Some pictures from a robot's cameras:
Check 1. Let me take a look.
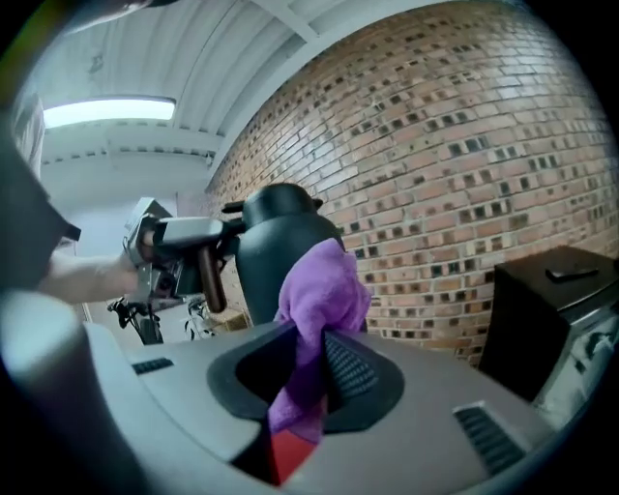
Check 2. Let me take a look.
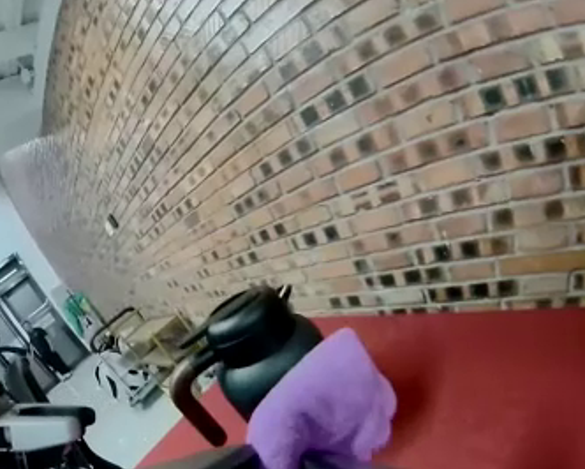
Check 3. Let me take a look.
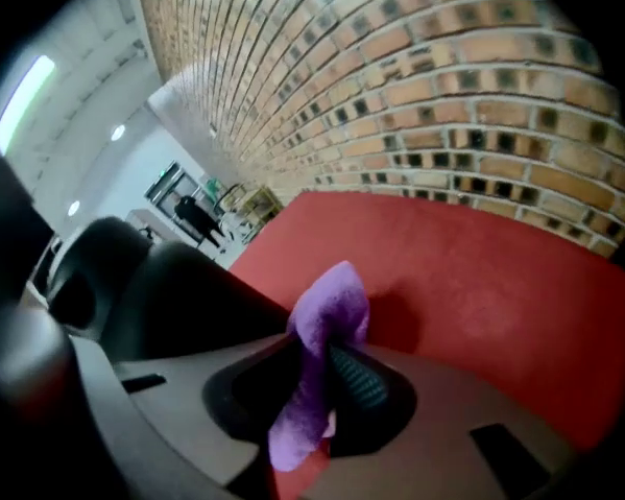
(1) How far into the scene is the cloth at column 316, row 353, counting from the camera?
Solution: About 0.094 m from the camera.
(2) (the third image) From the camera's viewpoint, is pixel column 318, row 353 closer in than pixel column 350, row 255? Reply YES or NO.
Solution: YES
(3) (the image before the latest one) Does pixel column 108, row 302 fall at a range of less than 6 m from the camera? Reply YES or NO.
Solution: YES
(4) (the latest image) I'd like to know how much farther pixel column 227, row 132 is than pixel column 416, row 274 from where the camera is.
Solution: Pixel column 227, row 132 is 0.692 m farther back.
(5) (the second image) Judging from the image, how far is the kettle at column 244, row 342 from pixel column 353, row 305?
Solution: About 0.647 m, straight-line.
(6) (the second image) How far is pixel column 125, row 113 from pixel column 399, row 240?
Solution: It comes to 1.180 m.
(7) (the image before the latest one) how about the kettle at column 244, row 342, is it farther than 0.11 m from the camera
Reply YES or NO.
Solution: YES
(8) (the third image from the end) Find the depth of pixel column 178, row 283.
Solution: Approximately 0.152 m.
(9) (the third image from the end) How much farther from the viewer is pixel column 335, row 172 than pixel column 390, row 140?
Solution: About 0.181 m further away.
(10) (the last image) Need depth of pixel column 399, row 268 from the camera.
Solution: About 0.147 m.
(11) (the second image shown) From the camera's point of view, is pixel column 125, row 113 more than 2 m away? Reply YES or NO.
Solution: NO
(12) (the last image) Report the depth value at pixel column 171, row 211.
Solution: I'd say 3.711 m.
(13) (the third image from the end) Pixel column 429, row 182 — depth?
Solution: Roughly 0.424 m.
